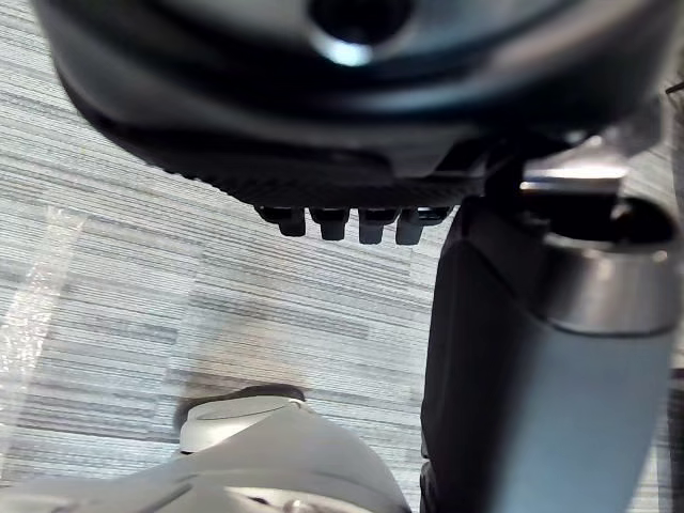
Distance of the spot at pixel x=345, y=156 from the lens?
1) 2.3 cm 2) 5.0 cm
2
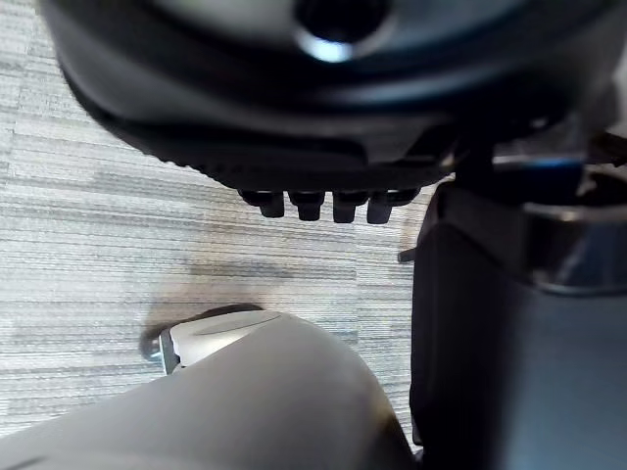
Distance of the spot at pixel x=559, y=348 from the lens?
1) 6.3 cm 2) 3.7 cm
2
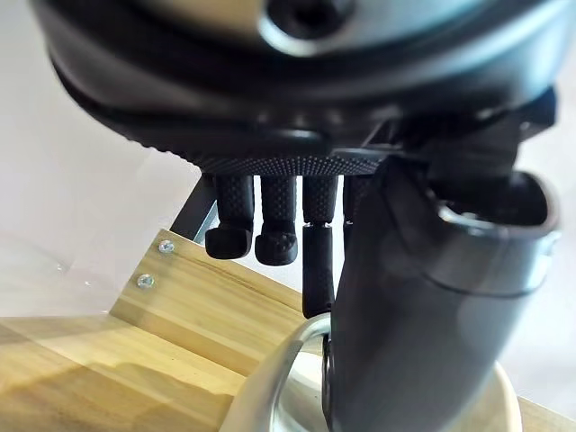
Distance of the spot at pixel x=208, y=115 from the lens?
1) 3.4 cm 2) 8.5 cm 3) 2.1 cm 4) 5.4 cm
4
